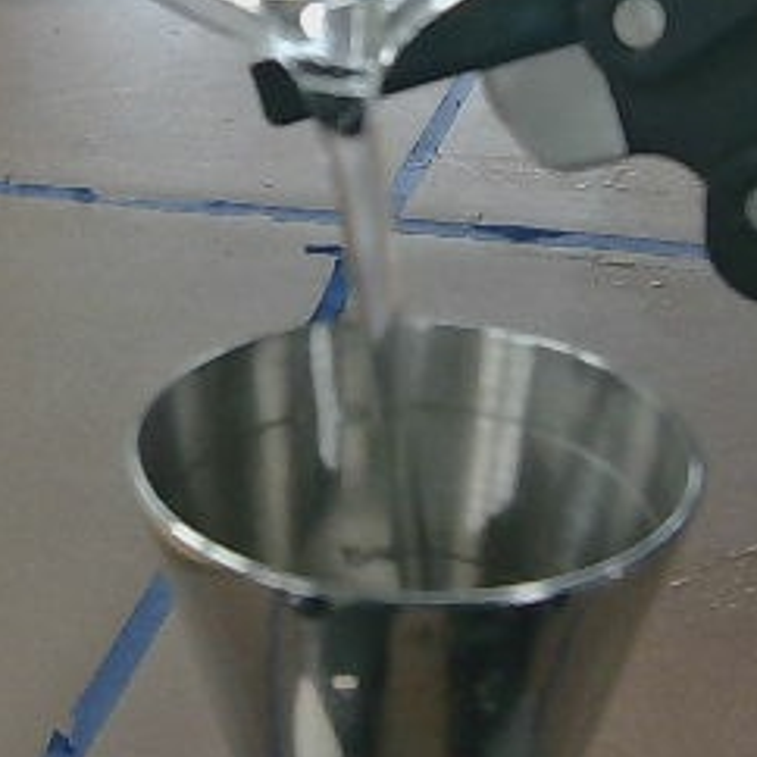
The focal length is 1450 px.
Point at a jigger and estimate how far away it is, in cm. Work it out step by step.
Location: (405, 717)
Opposite edges: (182, 616), (642, 616)
Size in the image = 642 - 182 = 460 px
Actual size ≈ 4.4 cm
Depth = focal length · actual size / size in the image = 1450 · 4.4 / 460 = 13.9 cm
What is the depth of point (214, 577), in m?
0.134
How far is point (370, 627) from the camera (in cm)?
12.7
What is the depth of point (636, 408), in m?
0.150
